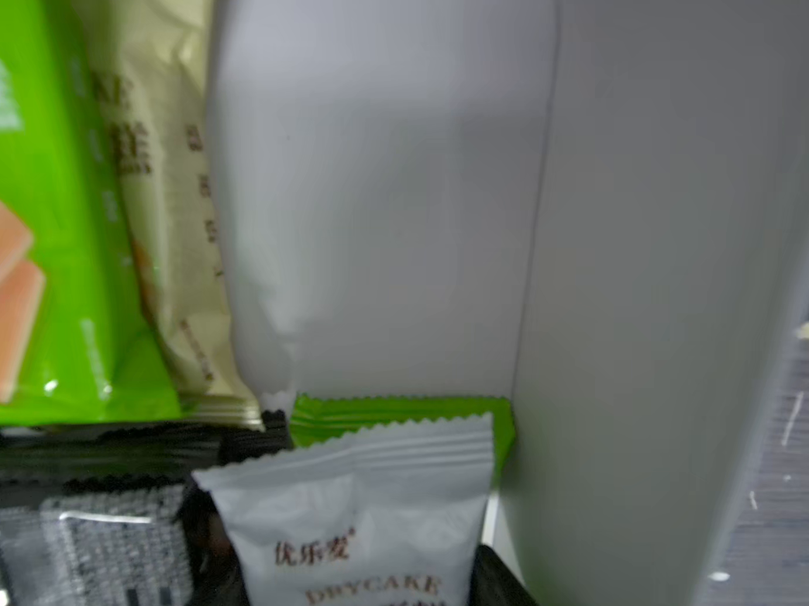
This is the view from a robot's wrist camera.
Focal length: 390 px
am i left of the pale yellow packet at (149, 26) No.
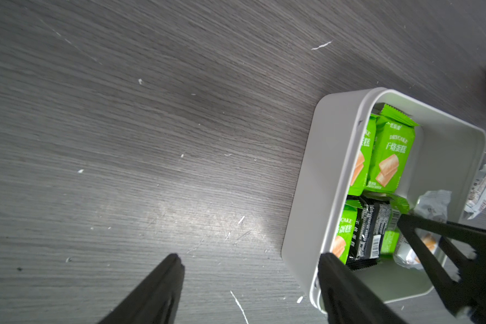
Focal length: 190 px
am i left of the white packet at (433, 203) Yes.
